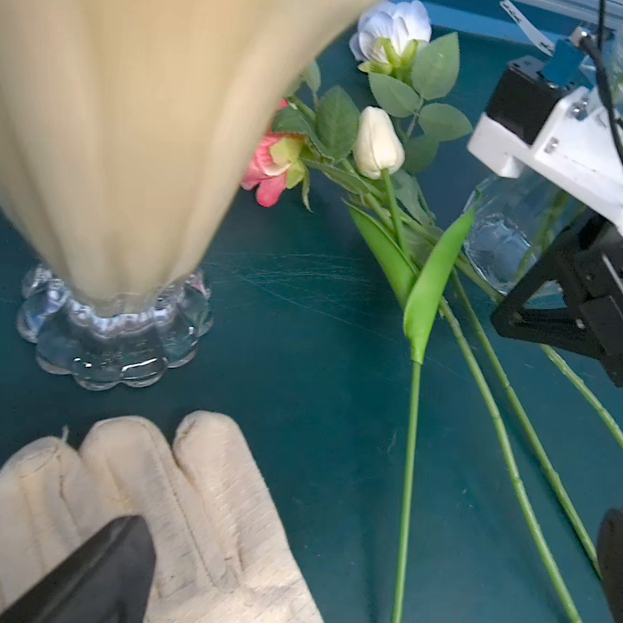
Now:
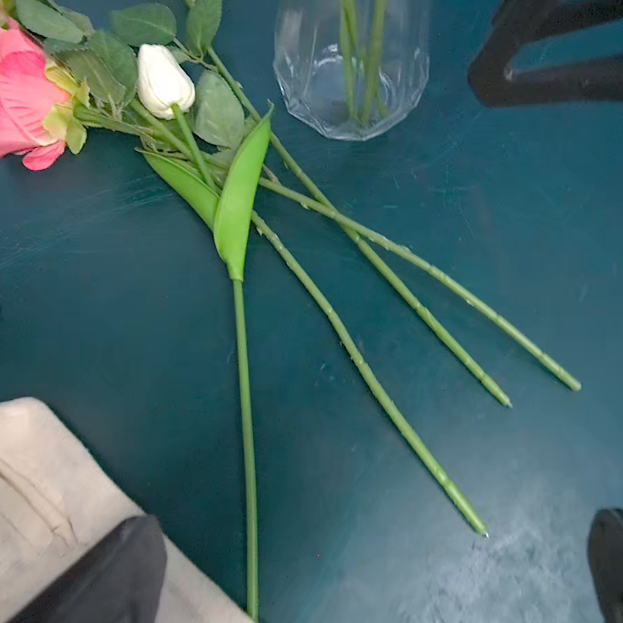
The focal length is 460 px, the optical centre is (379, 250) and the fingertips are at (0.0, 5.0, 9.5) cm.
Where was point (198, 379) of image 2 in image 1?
[359, 457]
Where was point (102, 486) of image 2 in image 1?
[277, 532]
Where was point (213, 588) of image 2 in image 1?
out of view
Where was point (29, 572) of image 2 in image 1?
[197, 596]
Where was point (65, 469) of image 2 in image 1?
[247, 501]
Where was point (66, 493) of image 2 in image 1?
[243, 526]
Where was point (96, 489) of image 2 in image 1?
[272, 533]
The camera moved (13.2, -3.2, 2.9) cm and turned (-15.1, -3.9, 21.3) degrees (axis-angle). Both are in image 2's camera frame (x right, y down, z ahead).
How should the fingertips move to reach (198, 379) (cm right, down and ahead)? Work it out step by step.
Match in image 1: (359, 457)
Lens distortion: small
Without the rotation = (359, 457) rotated by (15.1, 3.9, -21.3) degrees = (440, 315)
Parallax in x = 440 - 198 = 242 px
Pixels from centre = 440 - 379 = 61 px
Depth = (focal length × move right - pixels from centre × move ahead) / parallax = (460 × 13.2 - 61 × 2.9) / 242 = (6072 - 176.9) / 242 = 5895.1 / 242 = 24.4 cm
Right of the camera ≈ -9.5 cm
Down from the camera ≈ 6.3 cm
From the fingertips = (right, down, depth) - fingertips = (-9.5, 6.3, 24.4) - (0.0, 5.0, 9.5) = (-9.5, 1.3, 14.9) cm
Between the fingers? no
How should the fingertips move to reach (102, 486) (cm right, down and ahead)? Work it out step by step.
Match in image 1: (277, 532)
Lens distortion: small
Without the rotation = (277, 532) rotated by (15.1, 3.9, -21.3) degrees = (394, 396)
Parallax in x = 394 - 102 = 292 px
Pixels from centre = 394 - 379 = 15 px
Depth = (focal length × move right - pixels from centre × move ahead) / parallax = (460 × 13.2 - 15 × 2.9) / 292 = (6072 - 43.5) / 292 = 6028.5 / 292 = 20.6 cm
Right of the camera ≈ -12.4 cm
Down from the camera ≈ 9.9 cm
From the fingertips = (right, down, depth) - fingertips = (-12.4, 9.9, 20.6) - (0.0, 5.0, 9.5) = (-12.4, 4.9, 11.1) cm
Between the fingers? no
